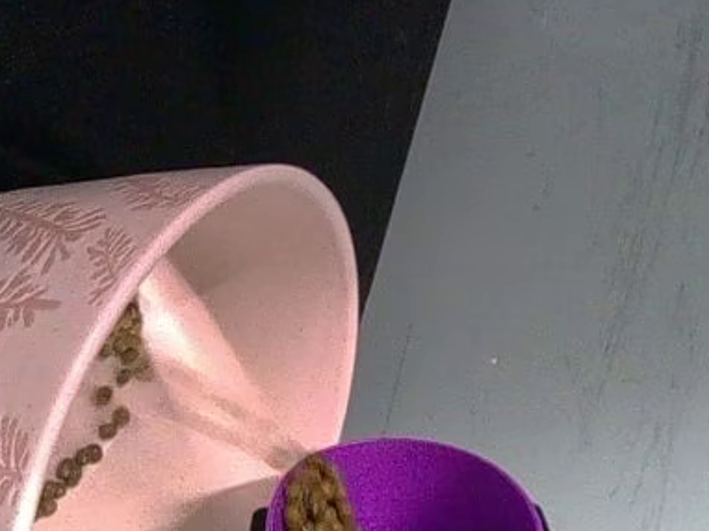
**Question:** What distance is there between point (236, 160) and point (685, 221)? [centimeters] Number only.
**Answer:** 54.6

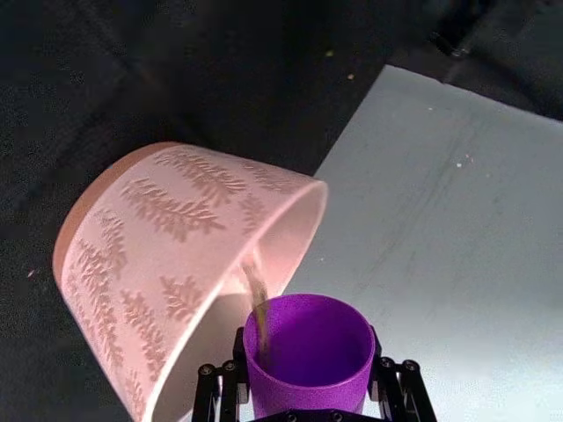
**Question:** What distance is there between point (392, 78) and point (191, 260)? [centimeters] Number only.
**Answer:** 82.6

